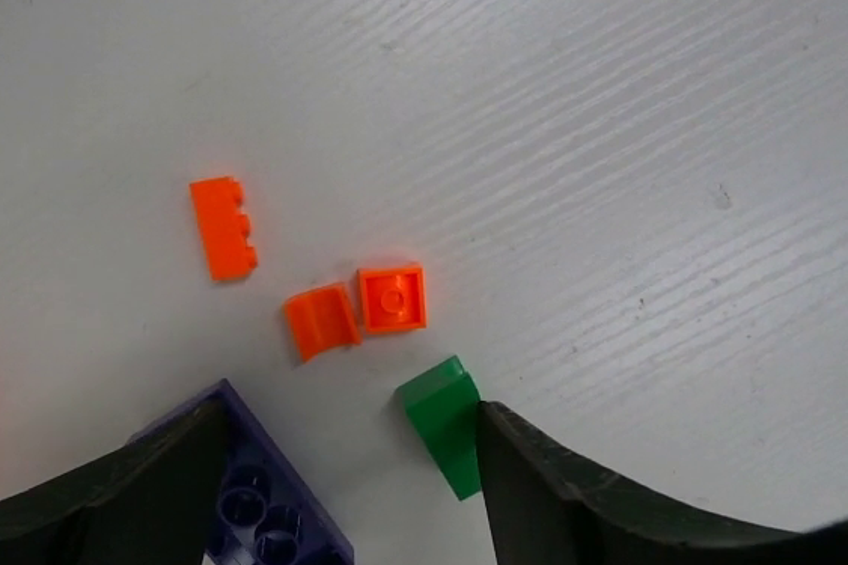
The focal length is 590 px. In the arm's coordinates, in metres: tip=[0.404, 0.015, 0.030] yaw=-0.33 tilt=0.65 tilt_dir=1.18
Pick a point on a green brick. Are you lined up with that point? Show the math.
Green brick: at (442, 400)
Going straight down, the gripper lands at: (347, 395)
Offset right in the image ≈ 0.024 m
Offset up in the image ≈ 0.002 m
Image right, in the arm's axes = (cos(yaw), sin(yaw)) = (cos(-0.33), sin(-0.33)) = (0.946, -0.324)
Image up, in the arm's axes = (-sin(yaw), cos(yaw)) = (0.324, 0.946)
Move = offset right × image right + offset up × image up = 0.024 × (0.946, -0.324) + 0.002 × (0.324, 0.946) = (0.023, -0.006) m
New position = tip + move = (0.404, 0.015) + (0.023, -0.006) = (0.427, 0.009) m
Distance to move = √(0.023² + (-0.006)²) = 0.024 m
Lined up (within 0.02 m)? 0.024 ≥ 0.02, so no
